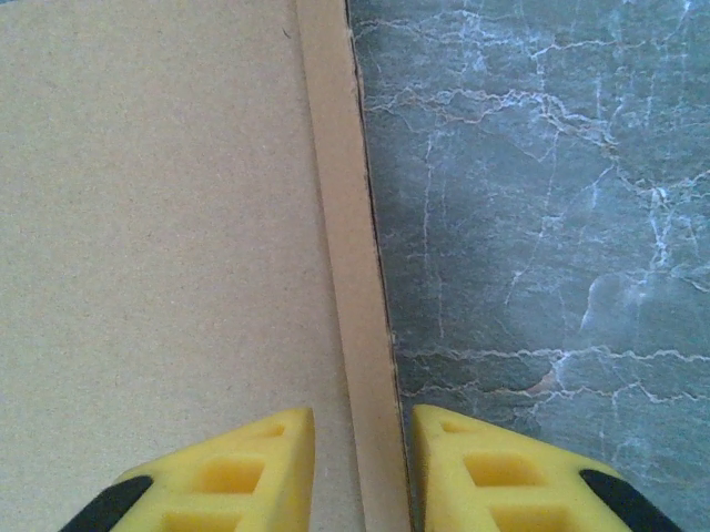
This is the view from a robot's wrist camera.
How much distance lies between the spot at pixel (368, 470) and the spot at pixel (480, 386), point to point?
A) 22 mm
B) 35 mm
B) 35 mm

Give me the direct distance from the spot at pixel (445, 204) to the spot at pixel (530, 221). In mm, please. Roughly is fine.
21 mm.

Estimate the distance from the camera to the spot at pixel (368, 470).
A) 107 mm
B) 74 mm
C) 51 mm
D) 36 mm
A) 107 mm

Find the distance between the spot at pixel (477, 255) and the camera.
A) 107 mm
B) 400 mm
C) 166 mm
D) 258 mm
A) 107 mm

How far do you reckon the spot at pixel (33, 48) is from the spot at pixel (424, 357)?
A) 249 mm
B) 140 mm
B) 140 mm

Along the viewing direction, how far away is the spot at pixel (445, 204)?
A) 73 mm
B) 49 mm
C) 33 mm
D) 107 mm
D) 107 mm

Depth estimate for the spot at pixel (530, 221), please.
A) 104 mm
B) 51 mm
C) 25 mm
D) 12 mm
A) 104 mm

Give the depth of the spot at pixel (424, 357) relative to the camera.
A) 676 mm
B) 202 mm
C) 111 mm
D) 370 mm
C) 111 mm

